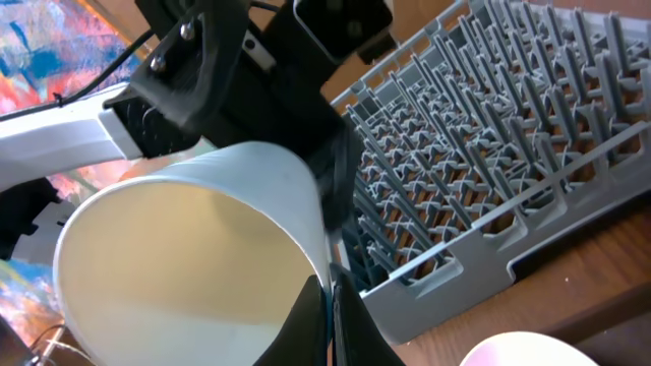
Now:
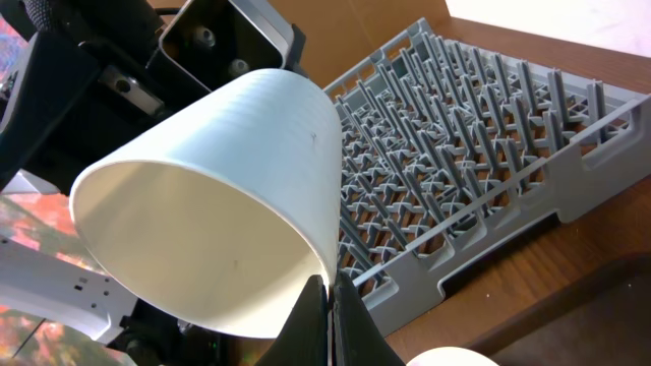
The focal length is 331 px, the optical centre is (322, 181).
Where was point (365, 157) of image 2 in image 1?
[421, 134]
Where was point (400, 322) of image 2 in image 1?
[464, 305]
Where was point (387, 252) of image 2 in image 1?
[447, 232]
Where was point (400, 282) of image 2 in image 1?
[464, 262]
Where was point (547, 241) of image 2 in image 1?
[643, 220]
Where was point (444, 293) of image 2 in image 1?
[514, 275]
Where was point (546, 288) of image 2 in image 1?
[642, 273]
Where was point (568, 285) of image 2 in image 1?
out of view
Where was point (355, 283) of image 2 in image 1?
[417, 262]
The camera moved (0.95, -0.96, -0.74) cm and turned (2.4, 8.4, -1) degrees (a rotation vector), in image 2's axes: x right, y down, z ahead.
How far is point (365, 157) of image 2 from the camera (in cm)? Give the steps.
Match in image 1: (421, 134)
Lens distortion: small
Corrected for the turn = (421, 134) rotated by (-2.4, -8.4, 1) degrees = (370, 151)
Disparity in y = 151 - 157 = -6 px, too small to triangulate
Estimated depth ≈ 60.6 cm
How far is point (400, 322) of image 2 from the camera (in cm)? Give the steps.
Match in image 1: (464, 305)
Lens distortion: small
Corrected for the turn = (464, 305) rotated by (-2.4, -8.4, 1) degrees = (409, 316)
Disparity in x = 409 - 400 = 9 px, too small to triangulate
Estimated depth ≈ 38.0 cm
